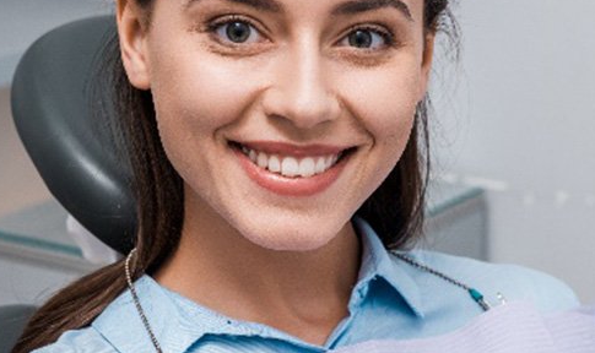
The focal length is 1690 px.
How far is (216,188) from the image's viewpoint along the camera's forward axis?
101 centimetres

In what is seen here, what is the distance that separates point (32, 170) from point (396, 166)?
1.12m

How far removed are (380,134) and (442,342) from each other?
0.59 feet

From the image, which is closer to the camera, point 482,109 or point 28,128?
point 28,128

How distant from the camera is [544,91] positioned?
187 cm

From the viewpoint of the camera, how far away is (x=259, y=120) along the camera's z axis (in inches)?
38.7

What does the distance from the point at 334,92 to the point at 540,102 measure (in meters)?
0.93

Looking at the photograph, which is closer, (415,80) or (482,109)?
(415,80)

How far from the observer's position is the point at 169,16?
1007mm

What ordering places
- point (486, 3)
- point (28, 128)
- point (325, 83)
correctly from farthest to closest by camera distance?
point (486, 3) > point (28, 128) > point (325, 83)

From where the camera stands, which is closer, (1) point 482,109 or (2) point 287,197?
(2) point 287,197

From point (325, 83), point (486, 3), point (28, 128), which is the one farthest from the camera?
point (486, 3)

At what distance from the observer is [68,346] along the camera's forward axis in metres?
1.07

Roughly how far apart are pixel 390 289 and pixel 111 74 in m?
0.26

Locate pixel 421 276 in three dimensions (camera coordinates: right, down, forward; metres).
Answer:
(0.09, 0.07, 1.21)

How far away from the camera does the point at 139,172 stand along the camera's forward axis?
1129 mm

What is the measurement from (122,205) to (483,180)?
2.63 feet

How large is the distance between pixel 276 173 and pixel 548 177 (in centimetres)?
94

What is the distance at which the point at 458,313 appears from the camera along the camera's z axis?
1188 mm

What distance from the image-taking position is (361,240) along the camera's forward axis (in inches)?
46.3

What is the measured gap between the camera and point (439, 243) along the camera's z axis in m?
1.88

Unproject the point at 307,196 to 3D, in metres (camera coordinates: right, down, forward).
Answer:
(0.01, 0.01, 1.01)

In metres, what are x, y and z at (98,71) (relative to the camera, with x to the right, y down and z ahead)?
(-0.15, -0.08, 1.28)
